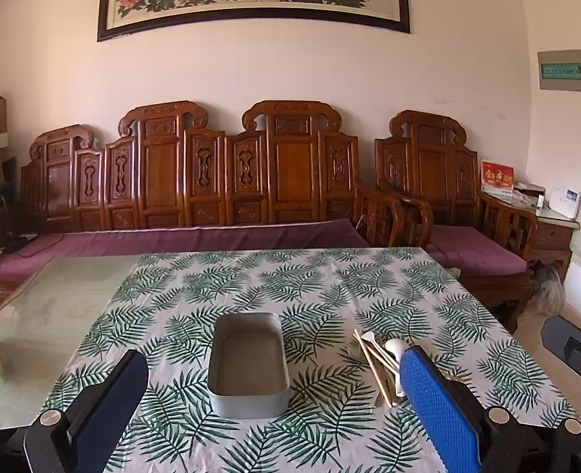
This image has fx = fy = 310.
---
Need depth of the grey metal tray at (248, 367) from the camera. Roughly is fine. About 0.51 m.
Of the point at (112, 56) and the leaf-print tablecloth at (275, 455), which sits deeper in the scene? The point at (112, 56).
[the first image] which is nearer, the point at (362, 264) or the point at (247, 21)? The point at (362, 264).
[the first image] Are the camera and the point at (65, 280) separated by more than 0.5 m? Yes.
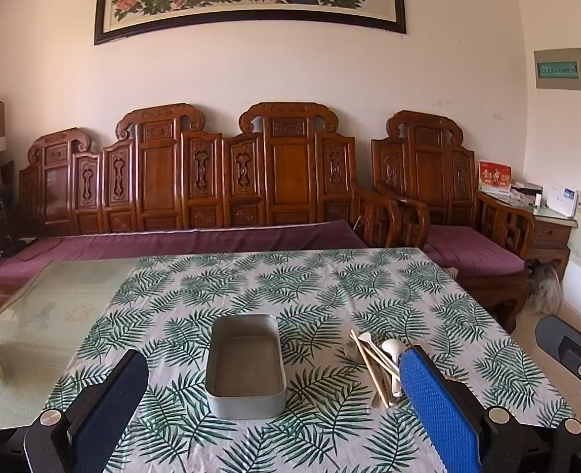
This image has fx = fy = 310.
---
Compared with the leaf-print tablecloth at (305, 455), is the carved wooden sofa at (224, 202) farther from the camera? Yes.
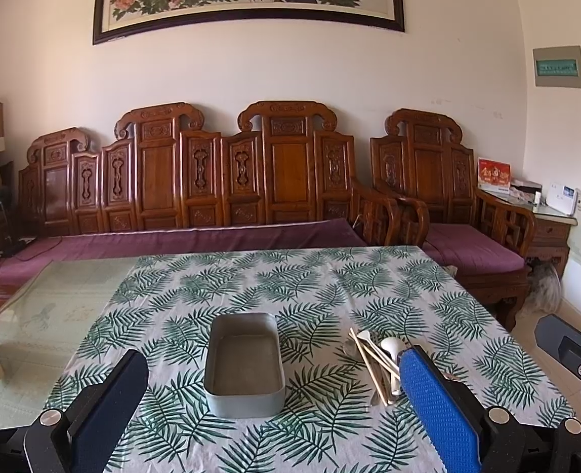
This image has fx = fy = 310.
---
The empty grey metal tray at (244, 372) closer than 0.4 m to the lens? No.
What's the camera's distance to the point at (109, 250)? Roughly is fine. About 1.28 m.
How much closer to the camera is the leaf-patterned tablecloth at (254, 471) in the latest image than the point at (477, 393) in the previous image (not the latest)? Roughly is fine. 0.11 m.
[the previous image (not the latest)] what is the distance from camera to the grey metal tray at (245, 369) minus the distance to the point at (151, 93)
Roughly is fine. About -0.98 m.
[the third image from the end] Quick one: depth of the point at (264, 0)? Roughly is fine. About 1.35 m.
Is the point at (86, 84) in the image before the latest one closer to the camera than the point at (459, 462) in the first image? No.
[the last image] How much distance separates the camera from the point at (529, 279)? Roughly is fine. About 1.41 m.
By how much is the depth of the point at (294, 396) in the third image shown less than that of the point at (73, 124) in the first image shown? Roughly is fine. 1.02 m.
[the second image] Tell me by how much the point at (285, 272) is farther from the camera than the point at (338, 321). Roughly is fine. About 0.21 m.
